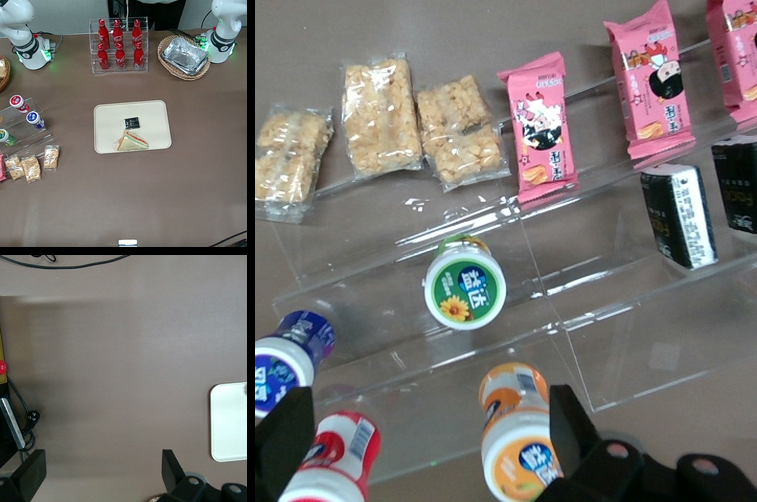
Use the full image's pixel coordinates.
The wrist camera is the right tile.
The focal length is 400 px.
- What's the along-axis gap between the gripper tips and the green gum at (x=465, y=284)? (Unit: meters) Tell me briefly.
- The gripper's remaining advance to be level with the green gum at (x=465, y=284) is 0.117m.
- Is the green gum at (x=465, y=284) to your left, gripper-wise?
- no
